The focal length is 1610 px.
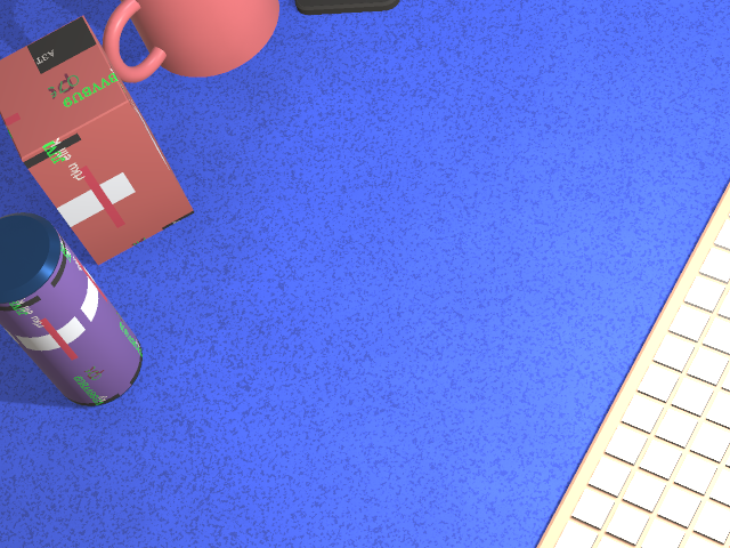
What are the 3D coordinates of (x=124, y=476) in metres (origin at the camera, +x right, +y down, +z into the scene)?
(-0.134, 0.113, 0.891)

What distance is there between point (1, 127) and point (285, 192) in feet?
0.68

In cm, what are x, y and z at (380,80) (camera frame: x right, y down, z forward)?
(0.9, -11.9, 98.7)

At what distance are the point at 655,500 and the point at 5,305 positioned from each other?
340mm

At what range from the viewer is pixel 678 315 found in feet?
2.78

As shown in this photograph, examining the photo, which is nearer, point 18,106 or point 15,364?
point 18,106

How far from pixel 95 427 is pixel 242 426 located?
0.287 feet

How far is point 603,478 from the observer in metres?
0.81

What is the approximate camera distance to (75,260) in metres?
0.84

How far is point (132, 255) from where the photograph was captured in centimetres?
96.4

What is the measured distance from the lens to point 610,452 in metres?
0.82

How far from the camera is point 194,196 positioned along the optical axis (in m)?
0.97

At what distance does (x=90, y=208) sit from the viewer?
922mm

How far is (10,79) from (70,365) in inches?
6.49

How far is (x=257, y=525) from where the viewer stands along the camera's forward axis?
85.9 centimetres
